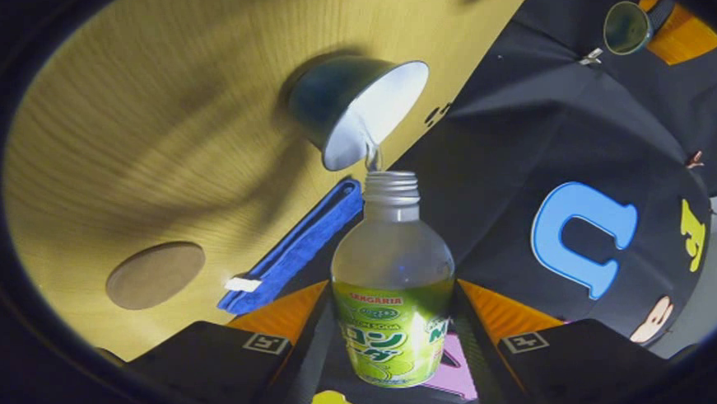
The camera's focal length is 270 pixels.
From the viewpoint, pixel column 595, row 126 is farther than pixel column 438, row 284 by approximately twenty-three centimetres.
